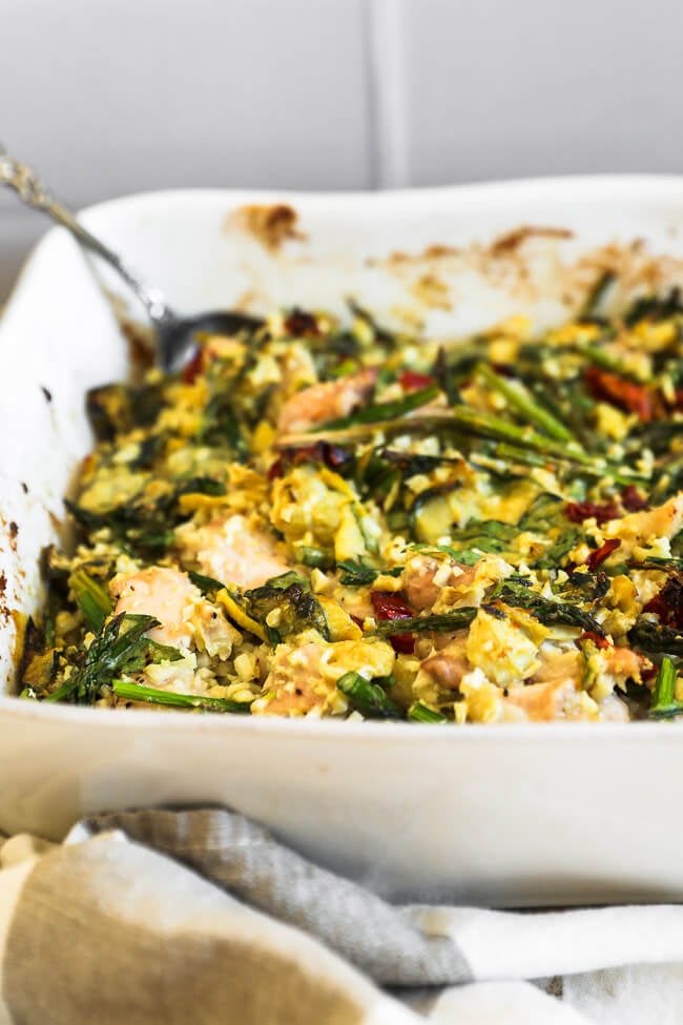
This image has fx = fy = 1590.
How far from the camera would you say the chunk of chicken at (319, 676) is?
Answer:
~55.1 centimeters
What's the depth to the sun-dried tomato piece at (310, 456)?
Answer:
~65.4 centimeters
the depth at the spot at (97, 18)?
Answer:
~79.3 centimeters
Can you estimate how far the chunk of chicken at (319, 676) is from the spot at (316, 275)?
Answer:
~28.0 centimeters
